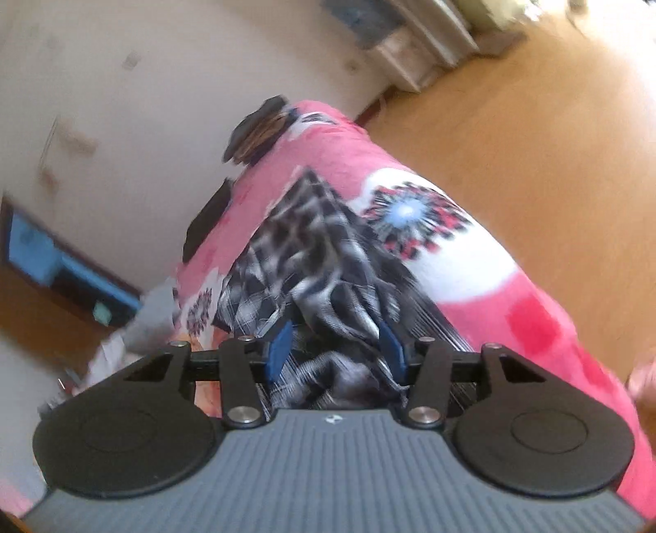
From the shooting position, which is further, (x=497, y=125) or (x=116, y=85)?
(x=116, y=85)

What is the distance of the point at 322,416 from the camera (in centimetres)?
6.2

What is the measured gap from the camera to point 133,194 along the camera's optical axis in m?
1.74

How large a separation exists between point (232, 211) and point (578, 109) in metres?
1.20

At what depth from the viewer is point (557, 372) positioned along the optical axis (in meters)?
0.13

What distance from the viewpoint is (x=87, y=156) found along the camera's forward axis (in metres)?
1.48

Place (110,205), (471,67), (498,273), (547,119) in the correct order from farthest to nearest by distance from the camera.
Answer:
(110,205) → (471,67) → (547,119) → (498,273)

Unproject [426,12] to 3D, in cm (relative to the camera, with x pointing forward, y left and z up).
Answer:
(113.0, -46.6, 124.7)

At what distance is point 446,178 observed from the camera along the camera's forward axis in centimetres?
104.5

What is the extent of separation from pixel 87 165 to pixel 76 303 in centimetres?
144.6

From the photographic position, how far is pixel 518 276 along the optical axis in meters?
0.20

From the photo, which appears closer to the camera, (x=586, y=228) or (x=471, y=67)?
(x=586, y=228)

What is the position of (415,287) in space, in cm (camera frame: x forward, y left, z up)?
(22.0, -5.9, -2.1)

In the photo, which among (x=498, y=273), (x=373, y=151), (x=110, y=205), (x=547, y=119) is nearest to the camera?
(x=498, y=273)

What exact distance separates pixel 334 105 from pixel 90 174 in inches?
67.91

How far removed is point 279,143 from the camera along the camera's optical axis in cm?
85.0

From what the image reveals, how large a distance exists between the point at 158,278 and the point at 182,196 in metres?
0.74

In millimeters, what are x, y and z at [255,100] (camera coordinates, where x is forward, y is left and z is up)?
(1612, 473, 945)

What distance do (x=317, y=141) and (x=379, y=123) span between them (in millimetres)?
1247

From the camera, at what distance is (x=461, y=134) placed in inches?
42.80

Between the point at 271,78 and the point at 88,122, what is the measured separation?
1247 mm

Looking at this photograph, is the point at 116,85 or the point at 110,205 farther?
the point at 110,205

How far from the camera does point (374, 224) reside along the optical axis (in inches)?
11.93
